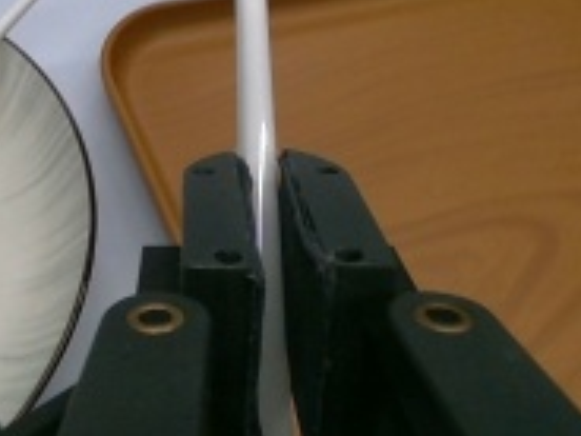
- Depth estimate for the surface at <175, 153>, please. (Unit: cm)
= 21.5
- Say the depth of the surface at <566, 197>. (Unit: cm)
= 24.6
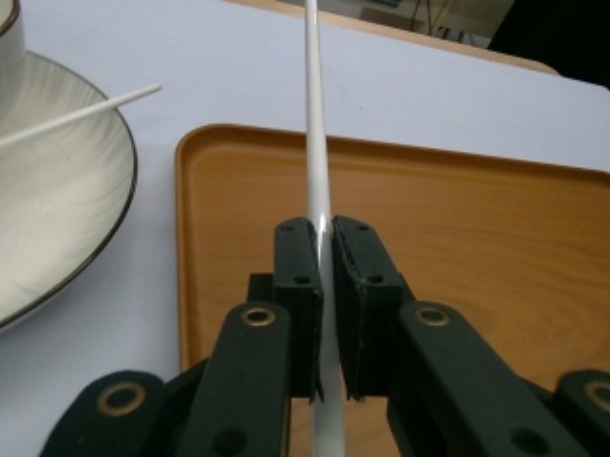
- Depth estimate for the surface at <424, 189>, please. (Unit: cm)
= 27.6
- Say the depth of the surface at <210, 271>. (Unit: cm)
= 17.9
